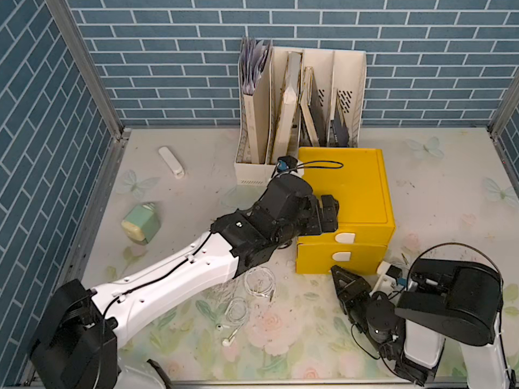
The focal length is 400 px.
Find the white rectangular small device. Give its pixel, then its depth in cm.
(177, 171), 109.5 cm
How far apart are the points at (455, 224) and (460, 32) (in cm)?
49.8
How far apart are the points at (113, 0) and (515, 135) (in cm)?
116.2
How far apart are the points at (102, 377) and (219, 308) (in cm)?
45.7
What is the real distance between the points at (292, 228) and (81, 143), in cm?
72.3
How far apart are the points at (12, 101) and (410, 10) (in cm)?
91.4
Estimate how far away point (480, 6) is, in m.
0.972
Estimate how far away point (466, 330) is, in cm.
49.9
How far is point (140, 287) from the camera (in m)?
0.465
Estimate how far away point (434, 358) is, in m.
0.666
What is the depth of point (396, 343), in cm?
70.8
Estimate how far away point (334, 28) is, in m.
1.018
